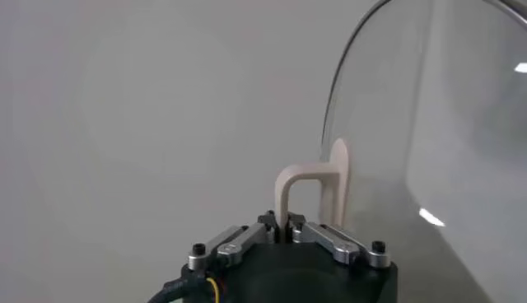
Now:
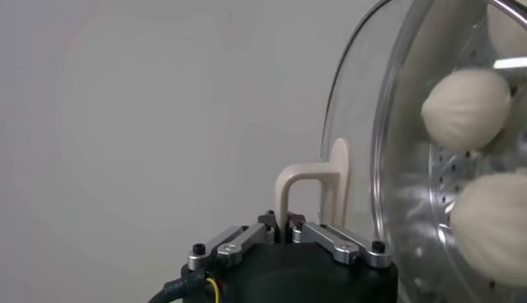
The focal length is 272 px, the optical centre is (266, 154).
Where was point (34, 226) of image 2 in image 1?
[29, 113]
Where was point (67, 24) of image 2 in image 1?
out of view
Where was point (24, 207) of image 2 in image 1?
[13, 95]
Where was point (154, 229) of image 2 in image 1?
[138, 90]
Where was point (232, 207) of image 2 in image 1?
[208, 49]
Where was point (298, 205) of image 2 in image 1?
[273, 32]
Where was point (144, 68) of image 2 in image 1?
out of view
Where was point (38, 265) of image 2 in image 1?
[46, 150]
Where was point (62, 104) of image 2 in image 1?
out of view
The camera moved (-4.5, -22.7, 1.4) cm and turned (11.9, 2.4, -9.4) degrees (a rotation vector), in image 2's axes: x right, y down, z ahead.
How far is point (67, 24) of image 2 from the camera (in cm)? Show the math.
Same point in image 1: out of view, so can't triangulate
Depth by eye: about 53.4 cm
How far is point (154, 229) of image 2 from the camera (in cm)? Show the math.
Same point in image 1: (138, 90)
Lens distortion: small
With the camera's turn undone = (138, 90) rotated by (-11.9, -2.4, 9.4) degrees = (136, 126)
Parallax in y = 126 - 229 = -103 px
Pixels from centre = 126 - 154 = -28 px
Depth = (focal length * move down - pixels from centre * move ahead) / parallax = (272 * (-22.7) - (-28) * 1.4) / (-103) = (-6174.4 - (-39.2)) / (-103) = -6135.2 / (-103) = 59.6 cm
